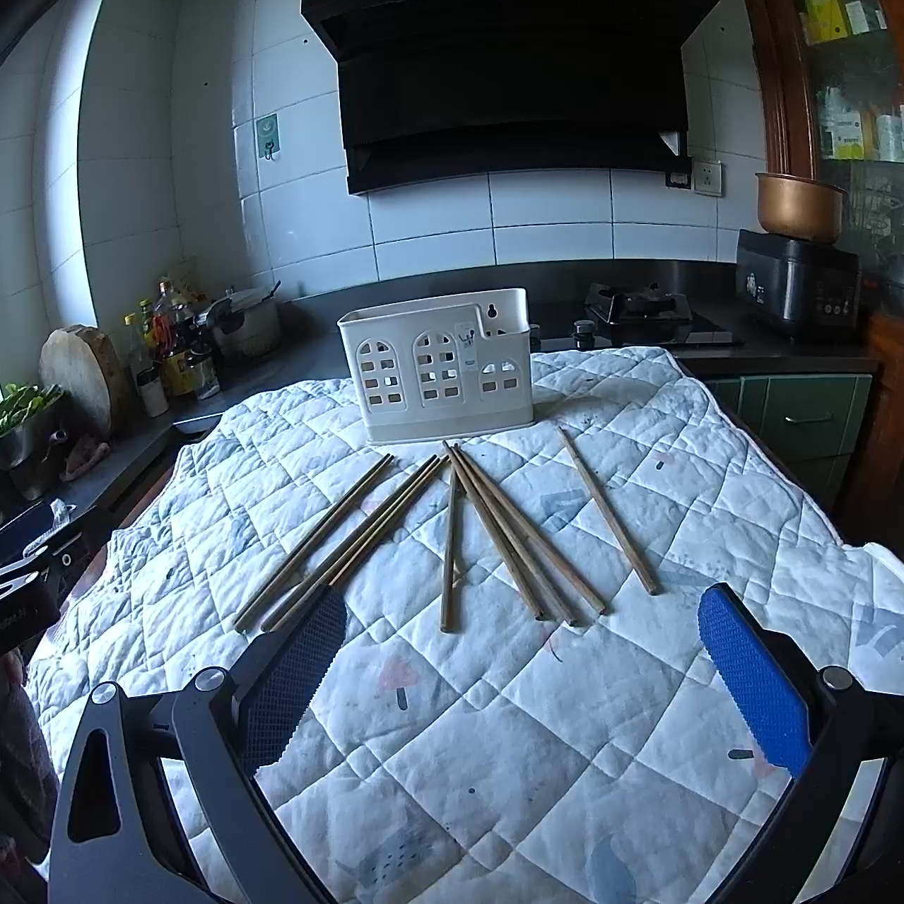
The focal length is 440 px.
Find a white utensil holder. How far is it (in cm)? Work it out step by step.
Pixel: (435, 366)
Opposite edges: (353, 379), (529, 356)
Apparent size = √((529 - 353)² + (379 - 356)²) = 177 px
True size ≈ 18.7 cm
Depth = focal length · true size / apparent size = 440 · 18.7 / 177 = 46.5 cm
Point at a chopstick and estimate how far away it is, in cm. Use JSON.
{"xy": [333, 516], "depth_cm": 35.6}
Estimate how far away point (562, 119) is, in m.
0.821
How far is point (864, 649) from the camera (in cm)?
18.6
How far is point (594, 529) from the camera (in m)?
0.329
